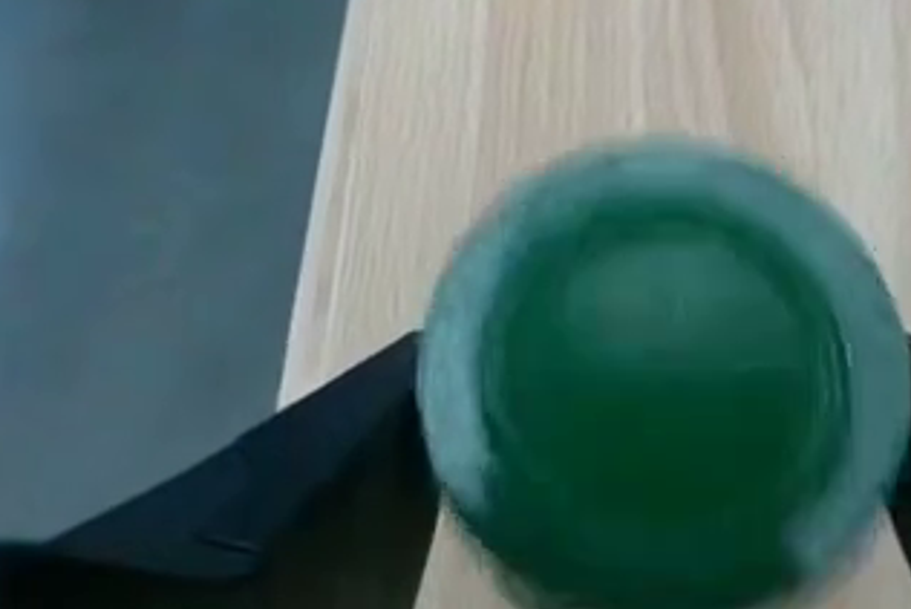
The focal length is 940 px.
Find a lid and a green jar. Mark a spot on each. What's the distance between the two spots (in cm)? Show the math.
Lid: pixel (491, 417), depth ≈ 8.1 cm
Green jar: pixel (670, 376), depth ≈ 8.1 cm
Gap across the image ≈ 1.6 cm
Depth gap = 8.1 − 8.1 = 0.0 cm
Total distance = √(gap across the image² + depth gap²) = √(1.6² + 0.0²) = 1.6 cm
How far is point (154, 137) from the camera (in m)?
1.218
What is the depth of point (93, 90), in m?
1.249
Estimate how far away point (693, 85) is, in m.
0.200
